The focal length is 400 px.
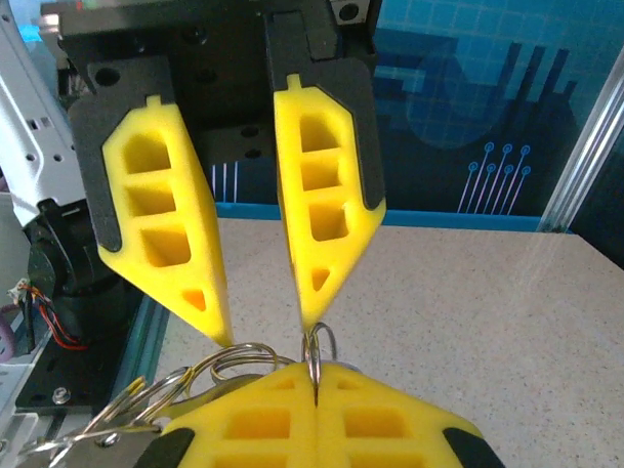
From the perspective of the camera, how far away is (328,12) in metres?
0.108

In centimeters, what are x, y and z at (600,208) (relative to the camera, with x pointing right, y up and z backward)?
(52.9, 4.7, -72.8)

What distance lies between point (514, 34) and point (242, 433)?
0.732m

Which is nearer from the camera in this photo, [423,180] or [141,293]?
[141,293]

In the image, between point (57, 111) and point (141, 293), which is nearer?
point (57, 111)

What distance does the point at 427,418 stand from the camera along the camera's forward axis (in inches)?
2.61

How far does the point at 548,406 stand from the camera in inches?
15.85

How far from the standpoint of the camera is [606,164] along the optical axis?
72.0 cm

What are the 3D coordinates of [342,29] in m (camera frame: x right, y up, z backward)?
(0.010, 0.065, -0.128)

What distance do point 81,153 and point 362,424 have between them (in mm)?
88

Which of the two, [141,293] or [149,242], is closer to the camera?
[149,242]

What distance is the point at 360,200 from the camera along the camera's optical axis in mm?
104

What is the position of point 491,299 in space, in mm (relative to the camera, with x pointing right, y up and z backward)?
(244, -89, -543)

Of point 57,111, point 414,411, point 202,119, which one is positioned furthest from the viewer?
point 57,111

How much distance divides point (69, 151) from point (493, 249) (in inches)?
24.06

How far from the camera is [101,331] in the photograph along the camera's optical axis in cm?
37.9

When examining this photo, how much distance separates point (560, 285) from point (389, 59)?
0.429 meters

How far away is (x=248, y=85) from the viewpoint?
5.00 inches

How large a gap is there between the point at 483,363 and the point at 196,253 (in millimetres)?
429

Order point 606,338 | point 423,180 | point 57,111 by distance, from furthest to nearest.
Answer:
1. point 423,180
2. point 606,338
3. point 57,111

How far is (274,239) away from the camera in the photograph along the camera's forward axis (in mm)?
609

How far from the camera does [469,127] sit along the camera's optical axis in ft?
2.274

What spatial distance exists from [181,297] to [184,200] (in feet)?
0.079
